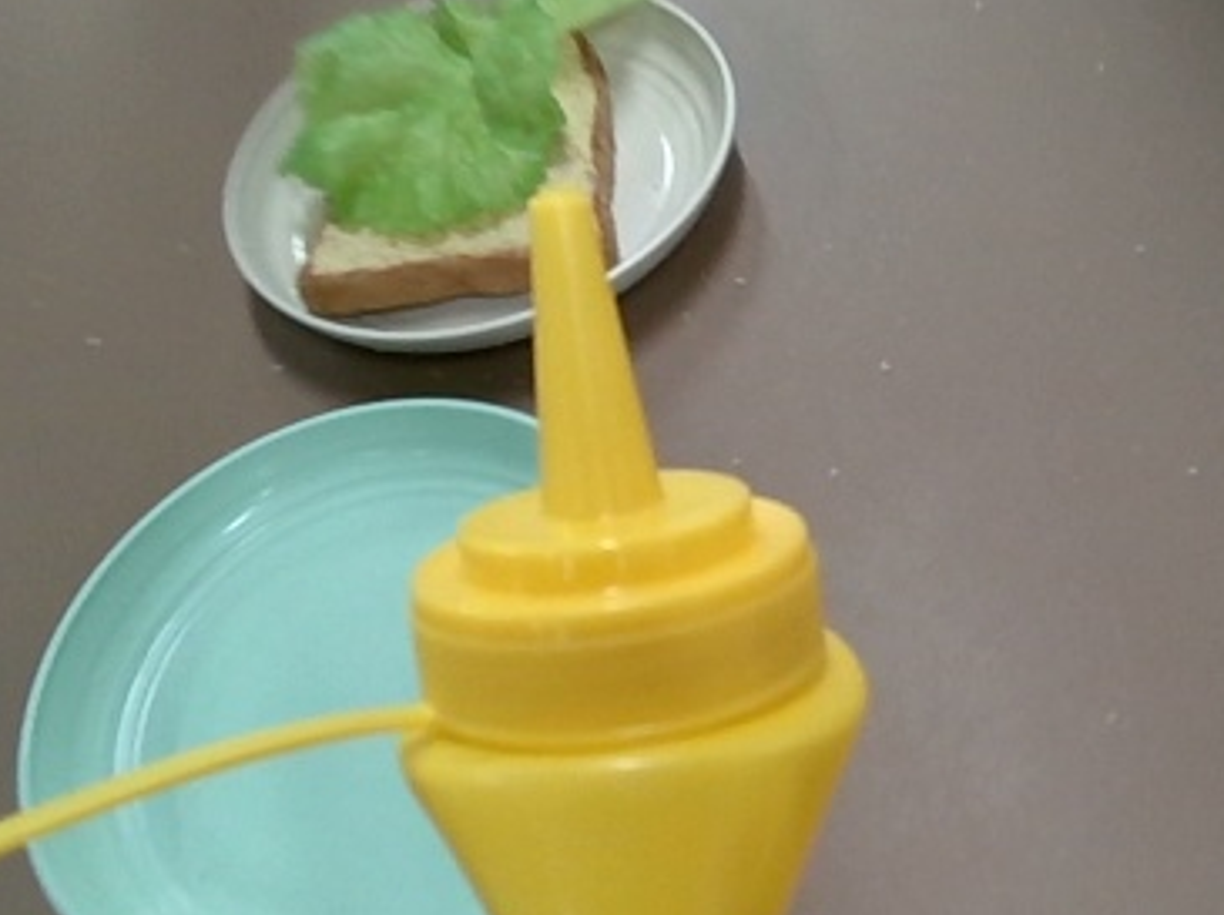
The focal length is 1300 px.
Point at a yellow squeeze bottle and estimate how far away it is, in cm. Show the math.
Position in the image: (648, 702)
Edge pixels: (405, 762), (802, 863)
Apparent size = √((802 − 405)² + (863 − 762)²) = 410 px
True size ≈ 3.7 cm
Distance from the camera = focal length × true size ÷ apparent size = 1300 × 3.7 ÷ 410 = 11.7 cm
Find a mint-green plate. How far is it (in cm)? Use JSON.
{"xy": [276, 886], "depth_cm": 36.8}
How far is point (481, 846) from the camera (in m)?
0.12
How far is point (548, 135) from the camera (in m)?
0.49
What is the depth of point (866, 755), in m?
0.37
